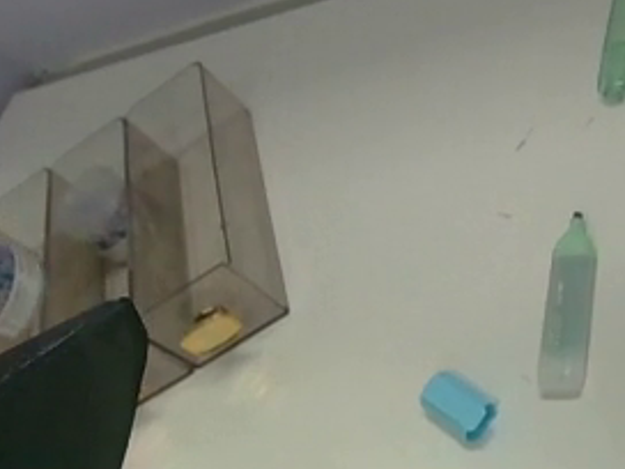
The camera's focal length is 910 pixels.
the surface at column 543, row 419 camera depth: 444 millimeters
range to the surface at column 559, row 37: 574 millimeters
distance between the surface at column 534, row 389 and the surface at column 5, row 180: 647 millimeters
the surface at column 230, row 435 distance to camera: 568 millimeters
the surface at column 582, row 242 distance from viewpoint: 474 millimeters
the surface at column 444, row 88 camera distance: 615 millimeters
the surface at column 5, row 180 z-depth: 936 millimeters
camera depth of the surface at column 534, row 389: 455 millimeters
